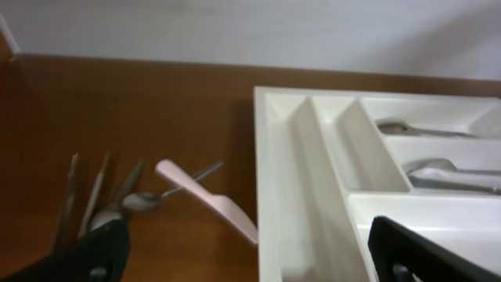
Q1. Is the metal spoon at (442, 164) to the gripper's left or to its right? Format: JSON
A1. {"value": "right"}

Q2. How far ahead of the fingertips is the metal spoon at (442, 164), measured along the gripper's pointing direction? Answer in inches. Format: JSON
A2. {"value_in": 10.0}

